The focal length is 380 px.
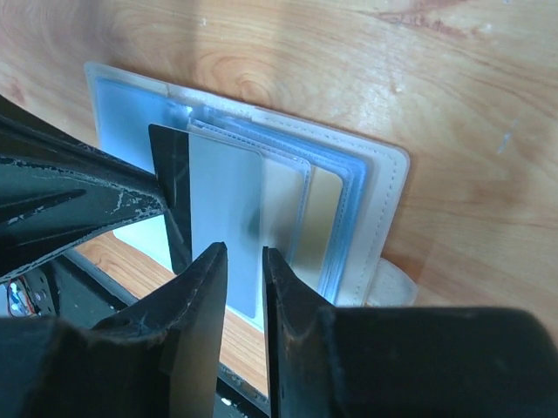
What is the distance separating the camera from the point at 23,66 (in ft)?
0.741

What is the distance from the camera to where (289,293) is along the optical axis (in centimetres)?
9.2

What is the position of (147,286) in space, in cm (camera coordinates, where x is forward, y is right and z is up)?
(24.4, -8.7, -5.1)

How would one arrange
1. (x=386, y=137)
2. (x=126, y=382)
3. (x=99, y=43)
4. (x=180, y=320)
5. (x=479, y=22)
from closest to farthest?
(x=126, y=382)
(x=180, y=320)
(x=479, y=22)
(x=386, y=137)
(x=99, y=43)

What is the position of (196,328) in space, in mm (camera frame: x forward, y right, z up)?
(81, -18, -26)

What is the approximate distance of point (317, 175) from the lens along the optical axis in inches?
5.07

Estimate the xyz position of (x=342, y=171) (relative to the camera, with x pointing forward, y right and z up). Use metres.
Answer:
(0.123, 0.020, 0.012)

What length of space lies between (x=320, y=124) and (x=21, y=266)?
13.4 cm

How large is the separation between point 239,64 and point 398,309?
0.123 m

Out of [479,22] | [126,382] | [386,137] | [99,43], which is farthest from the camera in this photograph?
[99,43]

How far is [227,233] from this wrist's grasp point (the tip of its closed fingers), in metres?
0.016

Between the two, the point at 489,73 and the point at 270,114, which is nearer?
the point at 489,73

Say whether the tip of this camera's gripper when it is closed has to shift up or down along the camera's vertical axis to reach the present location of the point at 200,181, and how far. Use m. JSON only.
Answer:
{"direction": "up", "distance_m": 0.029}

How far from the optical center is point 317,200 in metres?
0.134

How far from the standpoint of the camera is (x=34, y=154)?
0.420 ft

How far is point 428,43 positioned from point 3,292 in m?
0.497

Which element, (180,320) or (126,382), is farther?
(180,320)

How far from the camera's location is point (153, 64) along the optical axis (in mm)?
162

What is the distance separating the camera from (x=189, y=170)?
0.508 feet

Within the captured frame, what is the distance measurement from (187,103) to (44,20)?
0.118 meters

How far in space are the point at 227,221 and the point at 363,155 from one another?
2.56 inches

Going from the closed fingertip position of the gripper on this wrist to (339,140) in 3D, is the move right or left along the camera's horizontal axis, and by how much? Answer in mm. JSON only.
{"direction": "right", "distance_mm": 34}

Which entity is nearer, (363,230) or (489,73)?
(489,73)

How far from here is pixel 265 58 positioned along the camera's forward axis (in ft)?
0.429

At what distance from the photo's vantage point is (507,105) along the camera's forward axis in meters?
0.098

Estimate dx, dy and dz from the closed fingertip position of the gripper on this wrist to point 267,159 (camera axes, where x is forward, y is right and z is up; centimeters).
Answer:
(-1.2, 1.0, 3.5)

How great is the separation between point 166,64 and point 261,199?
0.073 m
